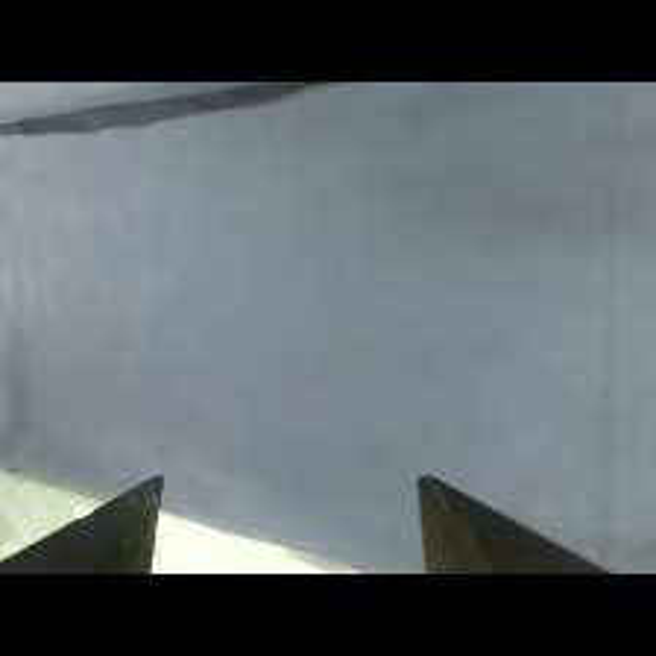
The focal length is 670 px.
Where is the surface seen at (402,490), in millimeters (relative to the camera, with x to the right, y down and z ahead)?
(50, 53, 283)

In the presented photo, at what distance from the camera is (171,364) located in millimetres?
335

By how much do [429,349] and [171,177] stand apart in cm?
14.2

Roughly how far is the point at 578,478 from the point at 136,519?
16.4cm

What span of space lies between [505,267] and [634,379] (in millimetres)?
57

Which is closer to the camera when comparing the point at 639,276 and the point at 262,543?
the point at 639,276

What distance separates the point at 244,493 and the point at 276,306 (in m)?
0.096

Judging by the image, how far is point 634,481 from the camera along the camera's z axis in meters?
0.236

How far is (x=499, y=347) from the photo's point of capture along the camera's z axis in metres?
0.249

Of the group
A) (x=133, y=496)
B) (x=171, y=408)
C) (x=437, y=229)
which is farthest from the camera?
(x=171, y=408)

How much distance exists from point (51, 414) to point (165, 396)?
0.091m

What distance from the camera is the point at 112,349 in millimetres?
354

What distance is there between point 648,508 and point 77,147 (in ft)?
0.969

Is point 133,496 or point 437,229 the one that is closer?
point 133,496

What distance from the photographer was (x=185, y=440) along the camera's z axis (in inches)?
13.41

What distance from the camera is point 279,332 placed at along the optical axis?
297 mm

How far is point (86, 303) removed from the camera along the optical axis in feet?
1.169

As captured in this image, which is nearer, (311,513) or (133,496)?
(133,496)

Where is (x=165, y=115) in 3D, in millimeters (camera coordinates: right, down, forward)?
(-53, -112, 301)

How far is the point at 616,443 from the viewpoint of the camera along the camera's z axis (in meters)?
0.236

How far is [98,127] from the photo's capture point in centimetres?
32.3

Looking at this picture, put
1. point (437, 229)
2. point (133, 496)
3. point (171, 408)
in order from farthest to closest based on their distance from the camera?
1. point (171, 408)
2. point (437, 229)
3. point (133, 496)

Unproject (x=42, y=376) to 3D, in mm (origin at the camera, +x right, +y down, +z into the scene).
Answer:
(-140, 7, 389)
